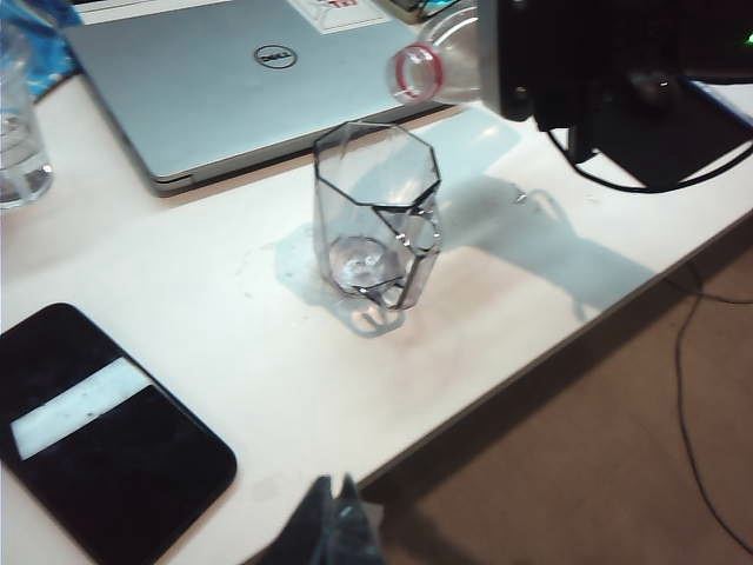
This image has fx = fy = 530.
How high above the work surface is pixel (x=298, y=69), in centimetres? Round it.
Around 2 centimetres.
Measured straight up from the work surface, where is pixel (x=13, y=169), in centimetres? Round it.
Around 3 centimetres.
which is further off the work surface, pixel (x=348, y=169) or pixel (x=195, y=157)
Pixel (x=348, y=169).
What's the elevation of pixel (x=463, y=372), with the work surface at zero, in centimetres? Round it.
Around 0 centimetres.
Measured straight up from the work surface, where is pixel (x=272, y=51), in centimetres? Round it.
Around 2 centimetres.
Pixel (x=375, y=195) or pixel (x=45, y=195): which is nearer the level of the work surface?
Pixel (x=45, y=195).
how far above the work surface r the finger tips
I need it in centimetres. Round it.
Around 22 centimetres.
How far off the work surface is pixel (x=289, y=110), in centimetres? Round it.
Around 2 centimetres.
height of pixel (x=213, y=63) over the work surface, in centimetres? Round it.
Around 2 centimetres.
